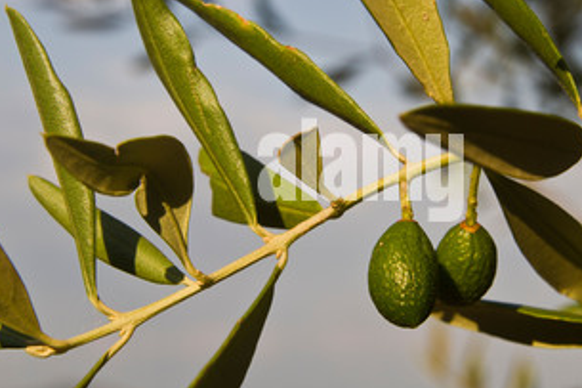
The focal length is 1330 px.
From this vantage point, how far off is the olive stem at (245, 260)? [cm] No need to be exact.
23

